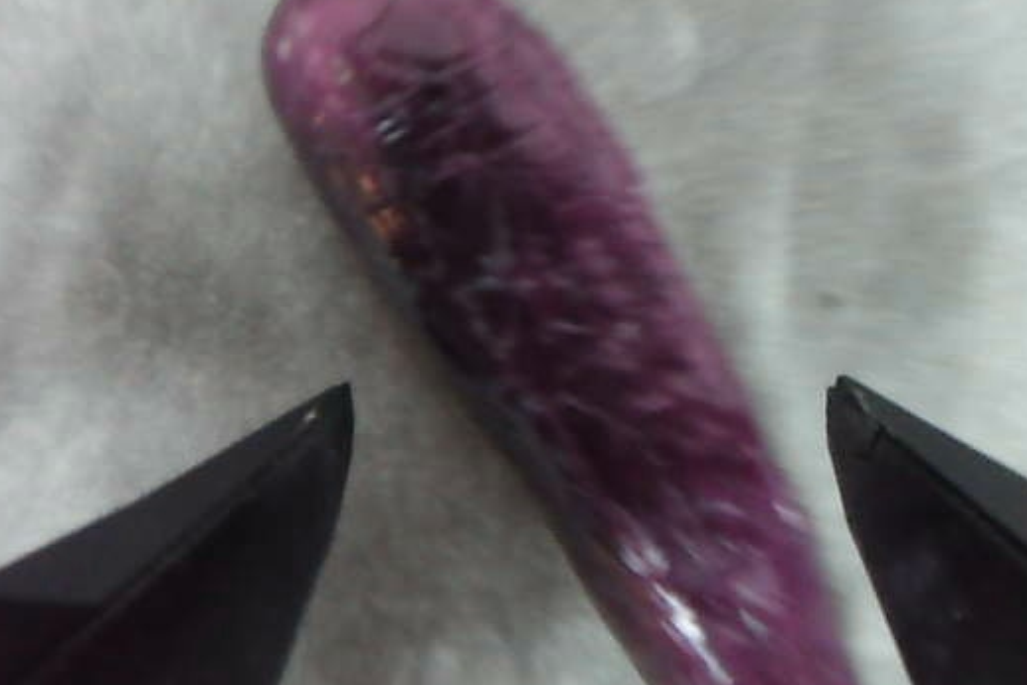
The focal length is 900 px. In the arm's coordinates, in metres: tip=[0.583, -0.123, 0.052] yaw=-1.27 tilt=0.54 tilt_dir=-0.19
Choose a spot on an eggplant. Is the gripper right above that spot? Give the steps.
Eggplant: pixel (539, 327)
Going straight down, the gripper lands at: (592, 411)
Offset right in the picture ≈ -0.009 m
Offset up in the picture ≈ 0.012 m
Picture right, in the arm's axes = (cos(yaw), sin(yaw)) = (cos(-1.27), sin(-1.27)) = (0.296, -0.955)
Picture up, in the arm's axes = (-sin(yaw), cos(yaw)) = (0.955, 0.296)
Move = offset right × picture right + offset up × picture up = -0.009 × (0.296, -0.955) + 0.012 × (0.955, 0.296) = (0.009, 0.012) m
Goal = tip + move = (0.583, -0.123) + (0.009, 0.012) = (0.592, -0.111) m
Length of the move = √(0.009² + 0.012²) = 0.015 m
Lined up (within 0.02 m)? 0.015 < 0.02, so yes
